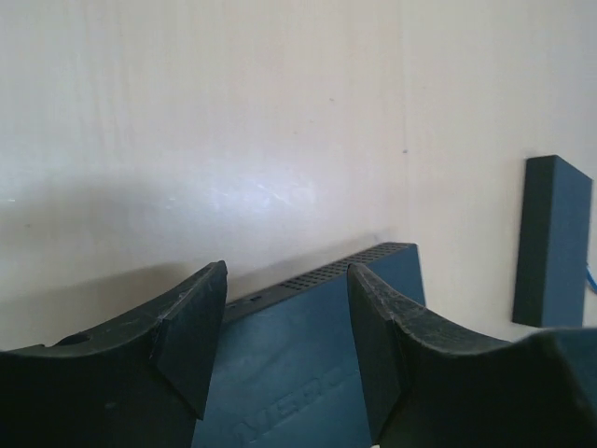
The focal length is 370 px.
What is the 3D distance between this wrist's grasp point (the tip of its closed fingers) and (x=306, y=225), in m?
0.054

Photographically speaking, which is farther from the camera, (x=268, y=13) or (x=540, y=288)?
(x=540, y=288)

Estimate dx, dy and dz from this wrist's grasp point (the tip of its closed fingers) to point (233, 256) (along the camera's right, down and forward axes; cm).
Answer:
(-2.6, -0.3, 2.5)

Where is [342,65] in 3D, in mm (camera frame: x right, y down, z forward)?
(24, -96, 213)

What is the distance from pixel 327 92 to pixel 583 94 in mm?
393

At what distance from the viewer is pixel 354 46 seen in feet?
0.716

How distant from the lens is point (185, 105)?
161 mm

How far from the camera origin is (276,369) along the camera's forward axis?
15.9cm

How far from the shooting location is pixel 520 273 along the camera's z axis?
333 millimetres

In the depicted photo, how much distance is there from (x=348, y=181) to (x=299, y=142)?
4.0cm

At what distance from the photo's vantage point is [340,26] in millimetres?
212

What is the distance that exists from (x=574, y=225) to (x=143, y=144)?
1.266ft

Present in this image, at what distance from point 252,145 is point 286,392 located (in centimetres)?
11.7

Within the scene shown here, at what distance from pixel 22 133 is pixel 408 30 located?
23.1cm

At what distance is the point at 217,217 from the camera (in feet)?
0.559

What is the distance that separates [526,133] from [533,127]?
16mm

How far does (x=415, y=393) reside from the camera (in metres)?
0.065

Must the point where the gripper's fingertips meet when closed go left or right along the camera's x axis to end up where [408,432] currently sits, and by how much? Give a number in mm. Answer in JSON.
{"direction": "right", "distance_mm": 28}

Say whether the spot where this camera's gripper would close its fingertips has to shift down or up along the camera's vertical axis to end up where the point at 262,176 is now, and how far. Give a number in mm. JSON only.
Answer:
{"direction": "up", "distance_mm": 43}

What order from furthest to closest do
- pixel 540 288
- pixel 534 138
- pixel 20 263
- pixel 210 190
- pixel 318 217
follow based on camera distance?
pixel 534 138, pixel 540 288, pixel 318 217, pixel 210 190, pixel 20 263

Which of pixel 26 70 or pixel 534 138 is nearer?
pixel 26 70

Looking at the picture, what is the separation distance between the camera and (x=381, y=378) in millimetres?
92

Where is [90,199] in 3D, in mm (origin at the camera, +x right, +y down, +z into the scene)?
(-82, -12, 141)

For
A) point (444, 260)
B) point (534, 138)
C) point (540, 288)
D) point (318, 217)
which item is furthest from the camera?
point (534, 138)

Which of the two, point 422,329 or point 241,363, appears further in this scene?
point 241,363

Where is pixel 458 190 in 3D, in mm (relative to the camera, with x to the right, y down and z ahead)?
(122, -30, 281)

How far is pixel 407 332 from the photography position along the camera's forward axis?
7.6 cm
